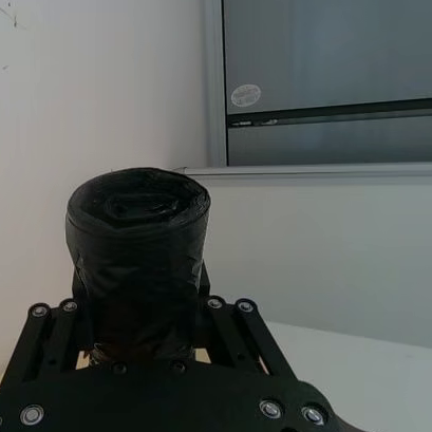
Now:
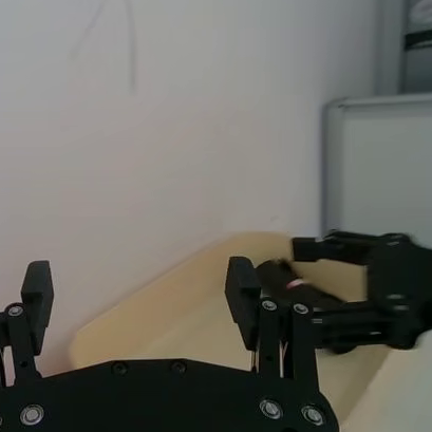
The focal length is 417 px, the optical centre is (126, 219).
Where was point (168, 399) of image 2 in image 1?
on the gripper
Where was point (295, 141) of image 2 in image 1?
hidden
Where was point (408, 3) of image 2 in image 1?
[226, 89]
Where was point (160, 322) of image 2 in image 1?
hidden
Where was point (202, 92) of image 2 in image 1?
[49, 159]
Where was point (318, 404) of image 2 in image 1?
on the gripper
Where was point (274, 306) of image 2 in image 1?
on the gripper
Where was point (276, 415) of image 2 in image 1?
on the gripper
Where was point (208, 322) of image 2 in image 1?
hidden
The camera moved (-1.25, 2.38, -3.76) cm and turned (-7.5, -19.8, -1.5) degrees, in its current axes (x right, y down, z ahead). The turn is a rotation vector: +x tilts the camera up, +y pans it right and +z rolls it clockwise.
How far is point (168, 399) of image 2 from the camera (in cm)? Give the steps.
Same point in image 1: it moves with the camera, so can't triangulate
Depth ~ 11.2 cm
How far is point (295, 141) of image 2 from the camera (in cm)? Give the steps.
Same point in image 1: hidden, so can't triangulate
Depth ~ 72.2 cm
